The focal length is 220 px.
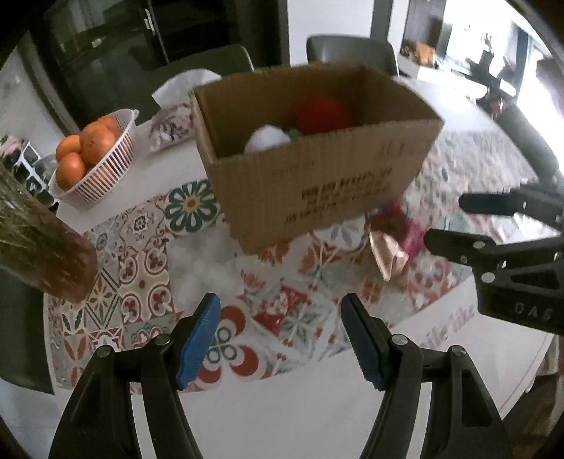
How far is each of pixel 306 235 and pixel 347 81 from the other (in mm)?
221

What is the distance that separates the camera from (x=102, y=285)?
247 millimetres

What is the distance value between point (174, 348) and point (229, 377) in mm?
172

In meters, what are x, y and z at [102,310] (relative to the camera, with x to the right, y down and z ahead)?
(-0.269, 0.116, 0.229)

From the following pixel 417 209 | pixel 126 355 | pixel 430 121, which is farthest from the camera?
pixel 417 209

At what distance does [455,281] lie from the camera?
0.755ft

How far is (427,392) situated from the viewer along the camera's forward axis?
16.8 cm

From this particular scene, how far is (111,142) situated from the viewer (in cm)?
28.0

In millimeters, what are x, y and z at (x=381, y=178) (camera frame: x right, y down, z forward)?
(105, -54, 210)

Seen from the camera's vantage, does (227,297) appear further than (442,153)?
No

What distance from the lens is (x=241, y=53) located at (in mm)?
418

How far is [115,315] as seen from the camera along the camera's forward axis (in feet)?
0.743

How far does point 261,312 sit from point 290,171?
5.72 inches

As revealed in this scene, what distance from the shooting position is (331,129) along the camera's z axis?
0.812 ft

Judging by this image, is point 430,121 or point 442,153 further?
point 442,153

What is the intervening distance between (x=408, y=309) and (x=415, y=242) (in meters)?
0.082

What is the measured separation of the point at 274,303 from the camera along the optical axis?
0.712 ft
